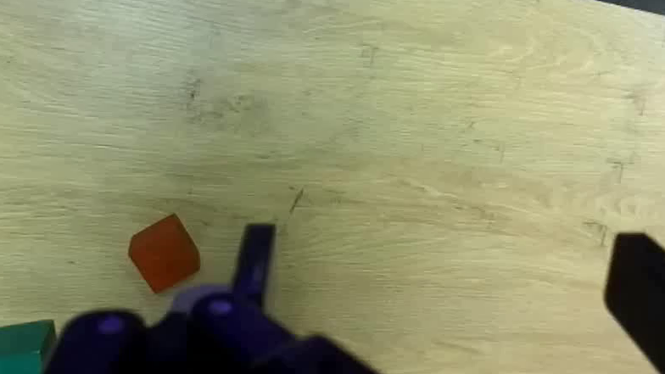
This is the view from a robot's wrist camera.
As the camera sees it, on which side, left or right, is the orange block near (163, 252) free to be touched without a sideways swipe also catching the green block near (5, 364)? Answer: right
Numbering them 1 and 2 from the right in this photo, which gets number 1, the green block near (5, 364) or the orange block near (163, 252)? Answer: the orange block
